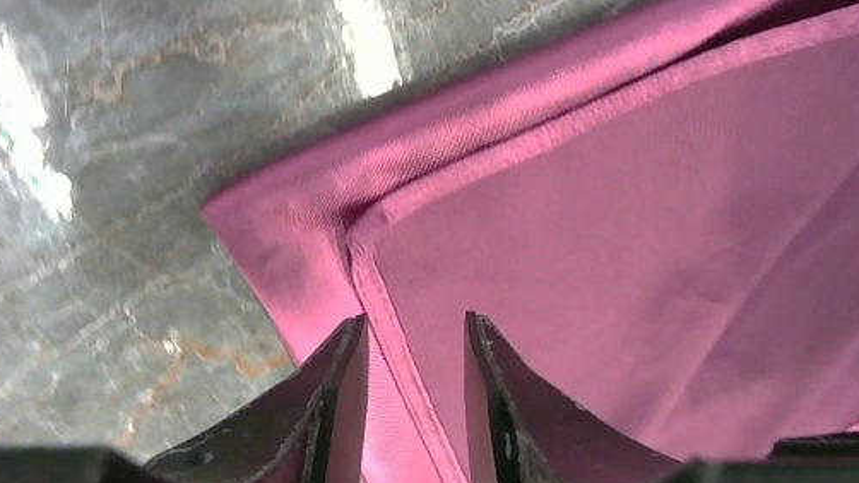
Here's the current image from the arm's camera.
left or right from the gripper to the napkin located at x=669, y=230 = right
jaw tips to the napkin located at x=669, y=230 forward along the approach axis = 0.062 m
